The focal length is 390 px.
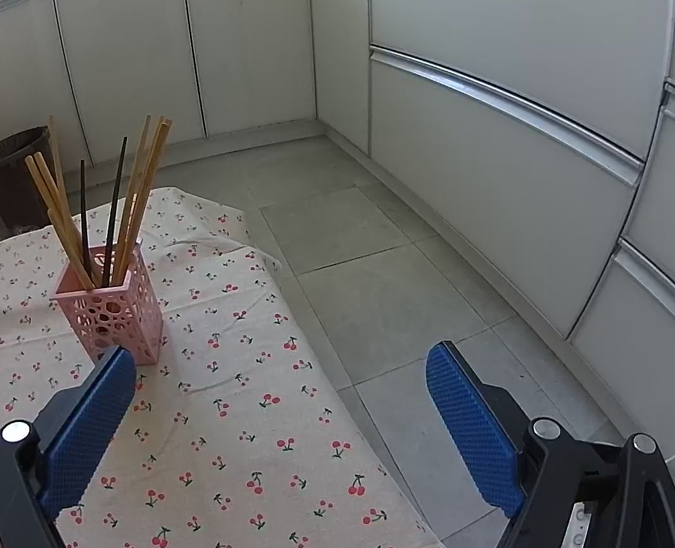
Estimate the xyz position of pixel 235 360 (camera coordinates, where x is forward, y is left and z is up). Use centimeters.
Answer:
(35.6, 9.4, -8.3)

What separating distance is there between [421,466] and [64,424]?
0.563 meters

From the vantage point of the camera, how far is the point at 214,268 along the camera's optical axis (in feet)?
1.494

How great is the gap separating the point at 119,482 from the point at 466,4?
2.657ft

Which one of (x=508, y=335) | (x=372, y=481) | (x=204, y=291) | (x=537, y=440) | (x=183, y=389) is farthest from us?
(x=508, y=335)

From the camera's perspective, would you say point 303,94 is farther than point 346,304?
Yes

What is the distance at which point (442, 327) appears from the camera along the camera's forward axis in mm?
736

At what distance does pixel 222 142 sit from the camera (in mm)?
1262

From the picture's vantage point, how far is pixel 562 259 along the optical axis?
560 millimetres

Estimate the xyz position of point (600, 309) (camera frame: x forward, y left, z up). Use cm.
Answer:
(50.2, -40.6, -6.1)

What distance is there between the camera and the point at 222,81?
3.662 feet

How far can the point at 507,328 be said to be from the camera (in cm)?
73.1

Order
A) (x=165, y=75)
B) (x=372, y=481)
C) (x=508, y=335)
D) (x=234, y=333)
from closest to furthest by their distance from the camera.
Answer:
1. (x=372, y=481)
2. (x=234, y=333)
3. (x=508, y=335)
4. (x=165, y=75)

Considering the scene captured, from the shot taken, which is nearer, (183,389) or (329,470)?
(329,470)

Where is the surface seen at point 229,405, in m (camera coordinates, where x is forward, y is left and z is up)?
(0.318, 0.090, -0.116)

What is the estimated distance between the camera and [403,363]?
2.210 ft

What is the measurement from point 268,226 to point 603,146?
0.779m

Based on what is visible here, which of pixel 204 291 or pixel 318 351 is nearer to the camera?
pixel 204 291

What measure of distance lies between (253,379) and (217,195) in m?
0.871

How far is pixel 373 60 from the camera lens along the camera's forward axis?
88.3cm

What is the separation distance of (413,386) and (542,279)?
0.286 metres

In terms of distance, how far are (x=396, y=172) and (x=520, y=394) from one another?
617 millimetres

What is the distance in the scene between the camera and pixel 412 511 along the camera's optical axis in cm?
25.4
